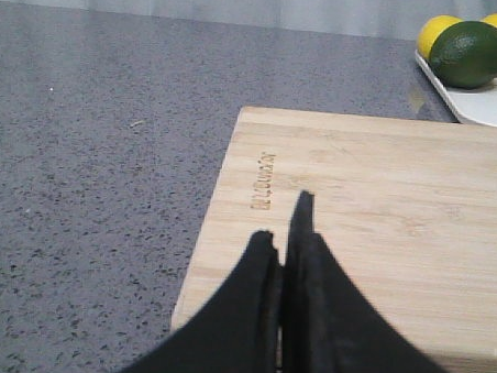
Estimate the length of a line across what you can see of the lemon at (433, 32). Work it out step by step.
Physical span ≈ 5.5 cm
Edges: (418, 50), (448, 15)
Apparent span = sqrt((448 - 418)^2 + (50 - 15)^2) = 46 px
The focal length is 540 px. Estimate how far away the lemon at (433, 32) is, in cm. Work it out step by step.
Distance from the camera = focal length * physical span / apparent span = 540 * 5.5 / 46 = 64.6 cm
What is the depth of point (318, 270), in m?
0.099
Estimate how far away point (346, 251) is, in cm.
24.6
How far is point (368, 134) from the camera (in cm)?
37.9
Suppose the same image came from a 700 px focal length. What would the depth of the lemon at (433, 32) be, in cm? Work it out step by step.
Distance from the camera = focal length * physical span / apparent span = 700 * 5.5 / 46 = 83.7 cm
